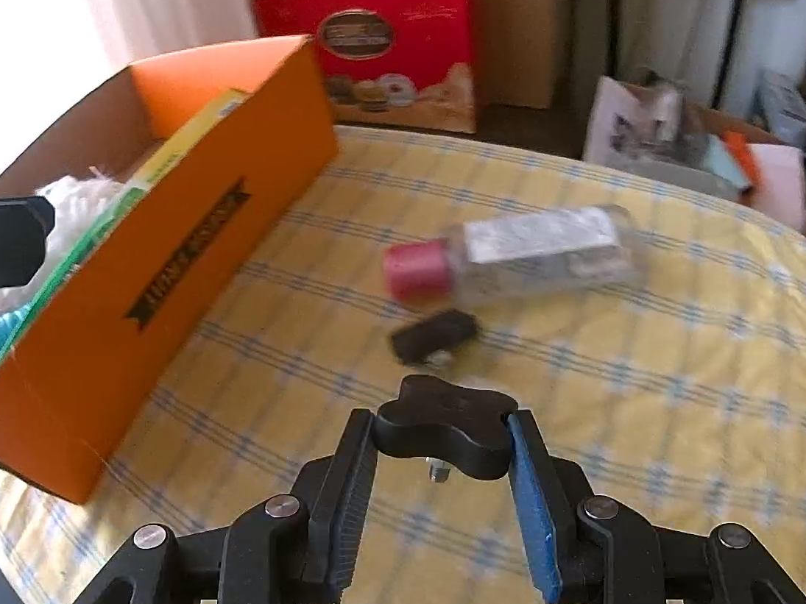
(1) Going by the picture, should the orange box seen at (65, 397) be shifted right or left to make it more off-centre?
Solution: left
(2) Suppose the bottle seen at (551, 251) gets bumped leftward in the photo. Does that move it toward the centre?
Solution: yes
(3) Which vertical line of a 3x3 composition grid lies closer to the orange box seen at (65, 397): left or right?
Solution: left
(4) Does the bottle seen at (551, 251) fall inside the right half of the frame?
Solution: yes
